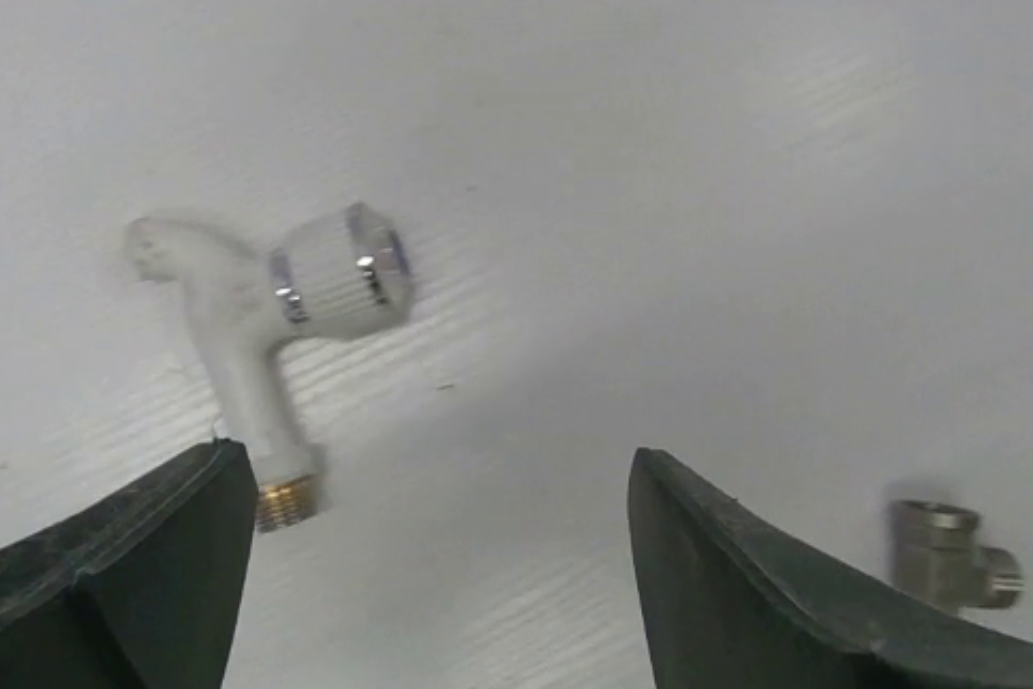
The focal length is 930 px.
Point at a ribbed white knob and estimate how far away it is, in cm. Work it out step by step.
Pixel: (343, 283)
Opposite edges: (280, 301), (404, 253)
Apparent span = √((404 − 280)² + (301 − 253)²) = 133 px
True span ≈ 4.0 cm
Distance = focal length × true span ÷ apparent span = 930 × 4.0 ÷ 133 = 28.0 cm
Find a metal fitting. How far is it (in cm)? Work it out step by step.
Pixel: (961, 574)
Opposite edges: (892, 557), (1014, 557)
Apparent span = 1014 − 892 = 122 px
True span ≈ 4.0 cm
Distance = focal length × true span ÷ apparent span = 930 × 4.0 ÷ 122 = 30.5 cm
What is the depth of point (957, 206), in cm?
31.5
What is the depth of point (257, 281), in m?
0.283
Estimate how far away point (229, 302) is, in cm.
28.6
